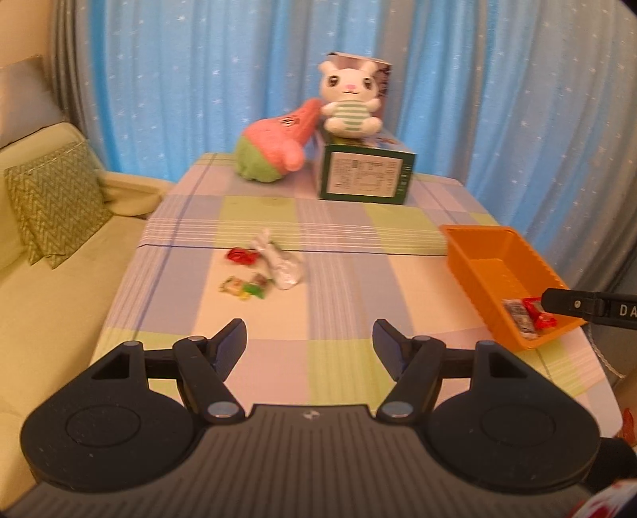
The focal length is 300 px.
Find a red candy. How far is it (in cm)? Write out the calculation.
Location: (239, 256)
Edges: (227, 253), (256, 259)
Size in the image = sqrt((256 - 227)**2 + (259 - 253)**2) = 30 px
Physical size ~ 4.7 cm
Depth = focal length * physical size / size in the image = 300 * 4.7 / 30 = 47.0 cm
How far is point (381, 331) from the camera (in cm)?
12.3
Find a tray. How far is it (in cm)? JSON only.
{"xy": [494, 265], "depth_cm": 52.1}
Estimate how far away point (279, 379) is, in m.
0.310
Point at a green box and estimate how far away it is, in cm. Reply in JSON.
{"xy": [372, 168], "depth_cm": 60.2}
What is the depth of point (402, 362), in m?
0.096
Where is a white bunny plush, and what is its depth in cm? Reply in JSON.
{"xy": [350, 90], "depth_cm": 54.3}
